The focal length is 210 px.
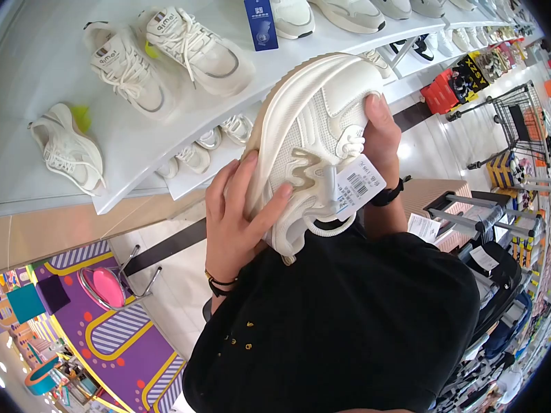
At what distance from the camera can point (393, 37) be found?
29.2 cm

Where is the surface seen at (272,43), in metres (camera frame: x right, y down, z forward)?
(-0.001, -0.295, 0.300)

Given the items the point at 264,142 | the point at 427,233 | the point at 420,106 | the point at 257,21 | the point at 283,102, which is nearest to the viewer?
the point at 283,102

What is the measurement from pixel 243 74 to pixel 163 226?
4.792ft

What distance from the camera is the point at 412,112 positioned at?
1368mm

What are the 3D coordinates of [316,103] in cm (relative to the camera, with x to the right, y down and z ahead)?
(3.8, -9.2, 17.2)

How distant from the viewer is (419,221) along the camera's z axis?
0.731 metres

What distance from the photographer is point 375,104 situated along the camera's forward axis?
166 mm

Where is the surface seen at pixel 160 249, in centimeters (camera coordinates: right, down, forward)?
(-91.7, 35.9, 150.1)

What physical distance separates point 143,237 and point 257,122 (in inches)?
66.84

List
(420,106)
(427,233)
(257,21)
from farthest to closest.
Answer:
(420,106) → (427,233) → (257,21)

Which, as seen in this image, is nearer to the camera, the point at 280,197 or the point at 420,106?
the point at 280,197

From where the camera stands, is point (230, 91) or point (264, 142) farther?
point (230, 91)

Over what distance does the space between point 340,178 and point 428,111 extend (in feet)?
6.017

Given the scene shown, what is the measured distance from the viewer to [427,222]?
28.01 inches

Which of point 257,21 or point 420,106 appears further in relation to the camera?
point 420,106

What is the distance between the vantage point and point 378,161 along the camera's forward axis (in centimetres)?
24.9

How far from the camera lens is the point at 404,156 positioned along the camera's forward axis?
51.87 inches

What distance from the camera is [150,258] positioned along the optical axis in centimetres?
152.8

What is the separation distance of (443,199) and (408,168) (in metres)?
0.725

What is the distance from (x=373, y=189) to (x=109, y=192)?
1.661 ft

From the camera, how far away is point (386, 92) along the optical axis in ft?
4.040

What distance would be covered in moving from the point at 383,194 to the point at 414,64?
768mm
